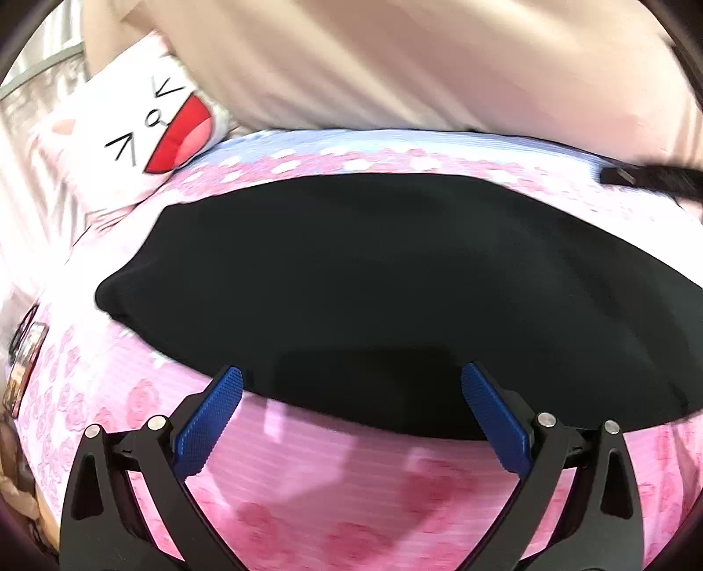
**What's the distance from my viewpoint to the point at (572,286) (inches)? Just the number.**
5.9

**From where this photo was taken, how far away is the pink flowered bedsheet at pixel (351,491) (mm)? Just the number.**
102

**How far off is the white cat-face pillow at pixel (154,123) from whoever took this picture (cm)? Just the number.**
32.5

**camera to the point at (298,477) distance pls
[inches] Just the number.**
4.3

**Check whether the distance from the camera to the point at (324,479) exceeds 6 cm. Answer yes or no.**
Yes.

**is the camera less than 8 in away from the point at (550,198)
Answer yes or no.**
No.

